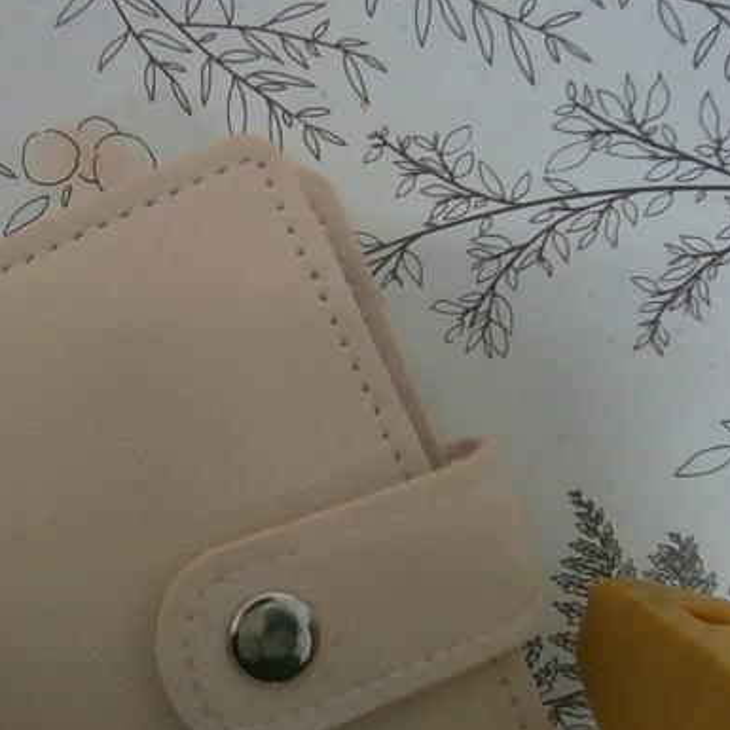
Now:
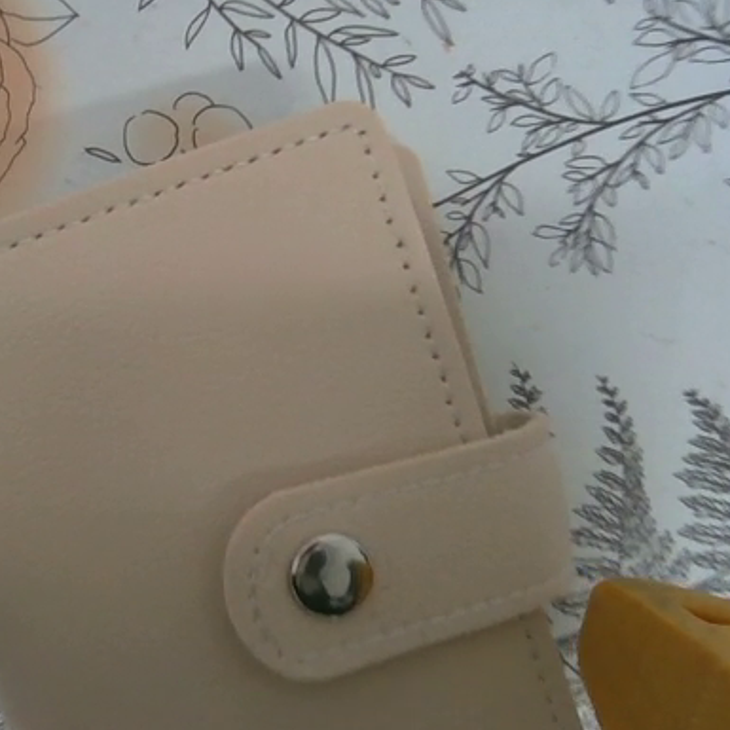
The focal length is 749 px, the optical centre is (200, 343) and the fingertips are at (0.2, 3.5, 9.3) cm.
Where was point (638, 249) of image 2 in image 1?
[536, 337]
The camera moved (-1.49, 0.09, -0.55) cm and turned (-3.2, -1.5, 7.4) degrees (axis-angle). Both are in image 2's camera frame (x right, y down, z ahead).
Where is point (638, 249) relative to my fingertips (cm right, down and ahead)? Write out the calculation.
In image 1: (536, 337)
Lens distortion: small
With the camera's turn undone = (536, 337) rotated by (3.2, 1.5, -7.4) degrees = (555, 250)
Parallax in x = 555 - 638 = -83 px
Pixels from centre = 555 - 200 = 355 px
Depth = (focal length * move right - pixels from centre * move ahead) / parallax = (749 * (-1.49) - 355 * (-0.55)) / (-83) = (-1116.01 - (-195.25)) / (-83) = -920.76 / (-83) = 11.1 cm
Right of the camera = (x - centre x) * depth / focal length = (638 - 200) * 11.1 / 749 = 6.5 cm
Down from the camera = (y - centre y) * depth / focal length = (249 - 343) * 11.1 / 749 = -1.4 cm
Offset = (right, down, depth) - fingertips = (6.5, -1.4, 11.1) - (0.2, 3.5, 9.3) = (6.3, -4.9, 1.8) cm
Between the fingers? no
